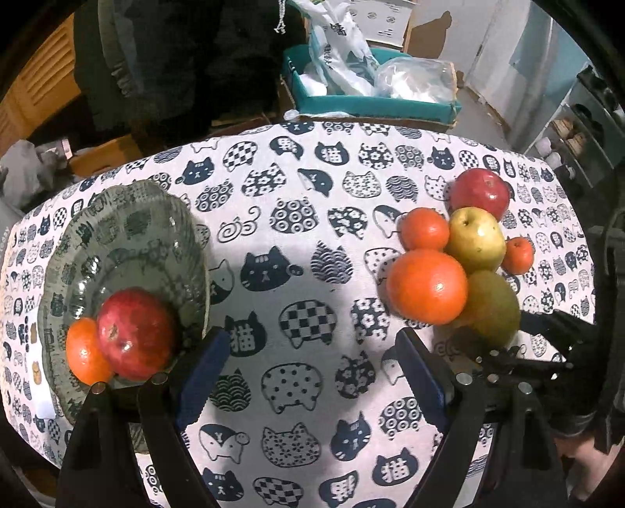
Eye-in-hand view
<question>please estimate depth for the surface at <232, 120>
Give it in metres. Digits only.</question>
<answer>0.621</answer>
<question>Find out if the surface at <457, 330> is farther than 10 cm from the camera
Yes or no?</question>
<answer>yes</answer>
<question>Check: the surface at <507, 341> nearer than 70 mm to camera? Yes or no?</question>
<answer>no</answer>
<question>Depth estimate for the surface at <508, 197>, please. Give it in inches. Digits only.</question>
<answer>7.5</answer>
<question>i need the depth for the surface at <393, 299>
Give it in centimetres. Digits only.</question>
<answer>16.4</answer>
